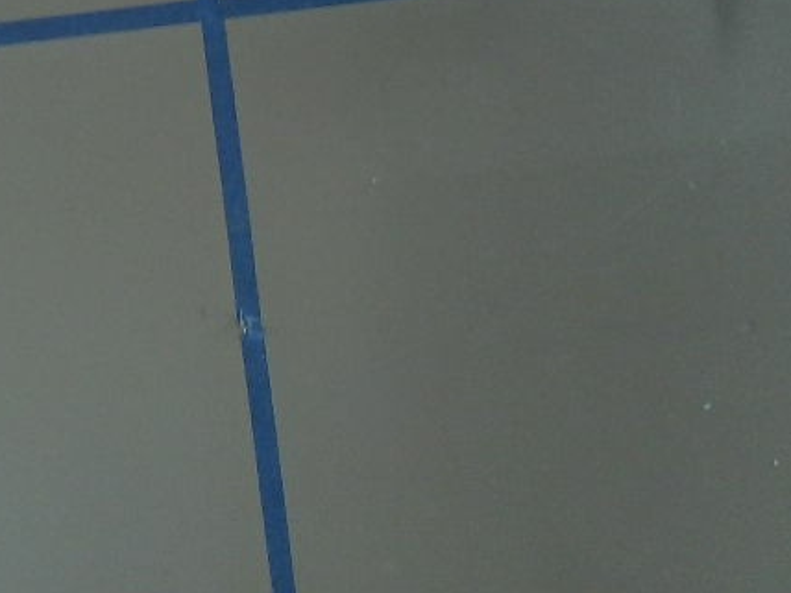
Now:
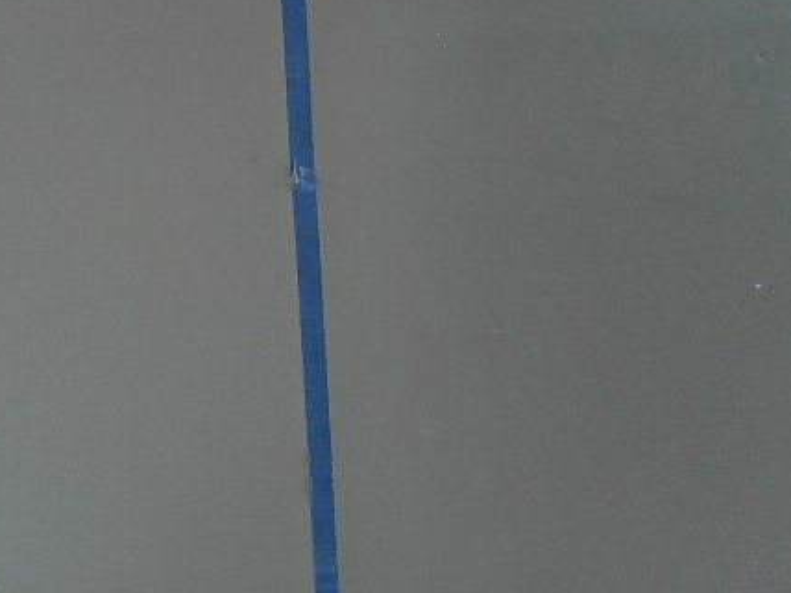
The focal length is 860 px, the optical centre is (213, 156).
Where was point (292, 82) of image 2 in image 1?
[233, 236]
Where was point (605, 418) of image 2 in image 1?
[561, 545]
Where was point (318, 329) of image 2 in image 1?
[274, 476]
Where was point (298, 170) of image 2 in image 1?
[245, 320]
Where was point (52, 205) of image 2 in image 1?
[4, 371]
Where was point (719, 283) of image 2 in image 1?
[665, 407]
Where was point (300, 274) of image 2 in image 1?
[253, 423]
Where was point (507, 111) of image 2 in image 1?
[446, 253]
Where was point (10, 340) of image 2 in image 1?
out of view
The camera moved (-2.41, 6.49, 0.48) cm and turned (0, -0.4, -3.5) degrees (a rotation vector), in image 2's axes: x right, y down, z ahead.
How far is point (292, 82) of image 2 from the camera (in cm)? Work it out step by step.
Match in image 1: (233, 236)
Lens distortion: small
Without the rotation = (233, 236) rotated by (0, 0.4, 3.5) degrees = (234, 237)
Disparity in y = 237 − 82 = 155 px
Pixels from centre = 237 − 156 = 81 px
Depth = (focal length × move down − pixels from centre × move ahead) / disparity = (860 × 6.49 − 81 × 0.48) / 155 = (5581.4 − 38.88) / 155 = 5542.52 / 155 = 35.8 cm
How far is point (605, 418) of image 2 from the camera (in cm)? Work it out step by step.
Match in image 1: (561, 545)
Lens distortion: small
Without the rotation = (561, 545) rotated by (0, 0.4, 3.5) degrees = (544, 567)
Disparity in y = 567 − 418 = 149 px
Pixels from centre = 567 − 156 = 411 px
Depth = (focal length × move down − pixels from centre × move ahead) / disparity = (860 × 6.49 − 411 × 0.48) / 149 = (5581.4 − 197.28) / 149 = 5384.12 / 149 = 36.1 cm
